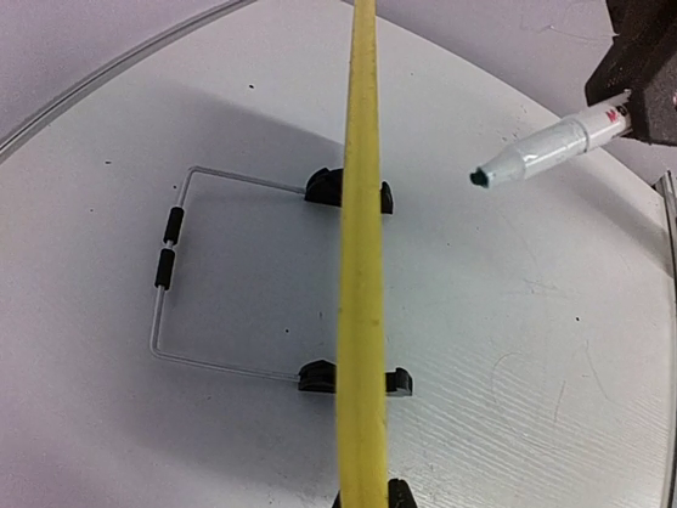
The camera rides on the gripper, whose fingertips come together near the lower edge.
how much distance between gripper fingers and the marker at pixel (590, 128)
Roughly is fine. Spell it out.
ten centimetres
